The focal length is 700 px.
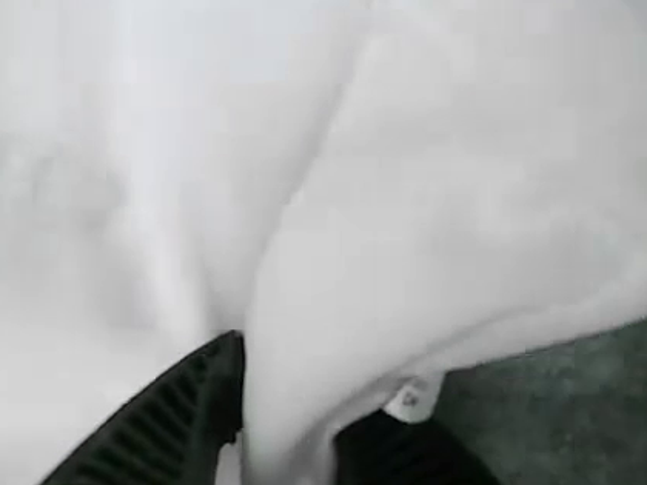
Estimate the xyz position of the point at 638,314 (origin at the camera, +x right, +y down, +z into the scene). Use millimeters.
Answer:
(51, 12, 114)

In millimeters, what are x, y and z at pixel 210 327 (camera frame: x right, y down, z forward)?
(-22, 16, 133)

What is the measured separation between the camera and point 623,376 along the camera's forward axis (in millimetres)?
120

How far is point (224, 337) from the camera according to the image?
128mm

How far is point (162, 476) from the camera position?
0.095 m

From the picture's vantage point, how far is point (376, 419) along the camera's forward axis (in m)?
0.112

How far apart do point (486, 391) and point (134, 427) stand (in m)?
0.059

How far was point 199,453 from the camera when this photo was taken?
102mm

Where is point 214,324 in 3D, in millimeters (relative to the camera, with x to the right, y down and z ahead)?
(-21, 16, 133)

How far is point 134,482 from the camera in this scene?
0.306ft

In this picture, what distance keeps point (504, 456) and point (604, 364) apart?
0.024 m

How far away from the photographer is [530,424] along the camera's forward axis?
12.4 centimetres

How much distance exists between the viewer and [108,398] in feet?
0.452

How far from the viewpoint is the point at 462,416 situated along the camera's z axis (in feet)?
0.409
